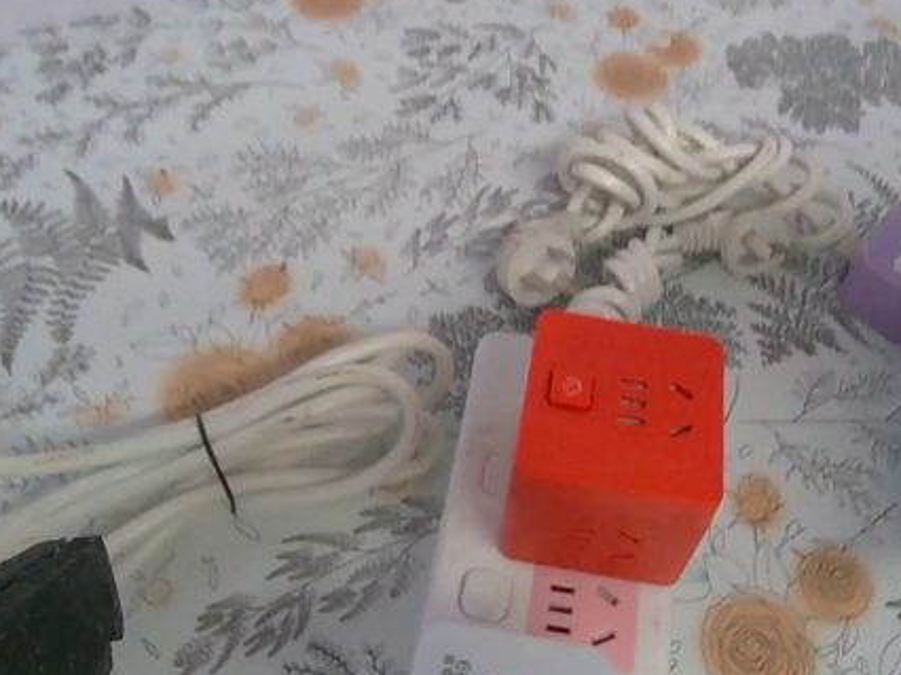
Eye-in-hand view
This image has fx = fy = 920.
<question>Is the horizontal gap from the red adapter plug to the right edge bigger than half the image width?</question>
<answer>No</answer>
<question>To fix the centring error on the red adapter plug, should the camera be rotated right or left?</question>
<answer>Right</answer>
